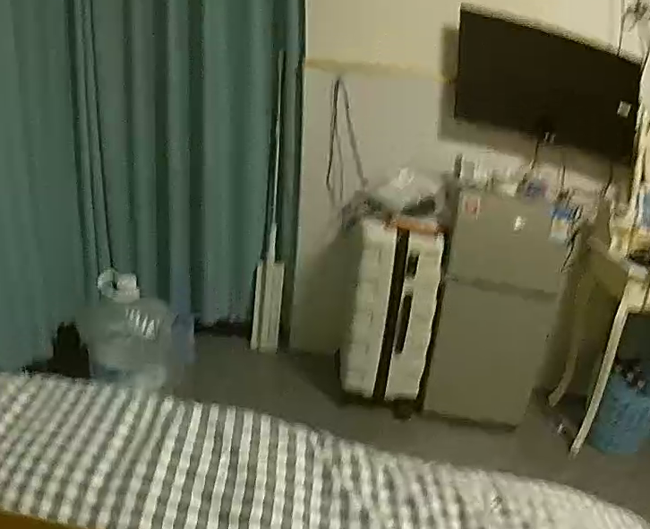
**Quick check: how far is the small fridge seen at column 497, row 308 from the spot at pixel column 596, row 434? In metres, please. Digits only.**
0.62

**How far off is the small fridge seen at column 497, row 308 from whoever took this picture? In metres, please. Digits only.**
1.78

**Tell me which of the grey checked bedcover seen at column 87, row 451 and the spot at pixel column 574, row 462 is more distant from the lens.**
spot at pixel column 574, row 462

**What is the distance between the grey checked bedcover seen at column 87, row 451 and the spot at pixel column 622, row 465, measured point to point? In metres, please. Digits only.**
1.94

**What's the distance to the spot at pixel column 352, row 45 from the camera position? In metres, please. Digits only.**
1.99

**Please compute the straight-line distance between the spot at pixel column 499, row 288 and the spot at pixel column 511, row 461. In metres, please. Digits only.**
0.57

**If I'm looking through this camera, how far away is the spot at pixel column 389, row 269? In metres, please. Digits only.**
1.74

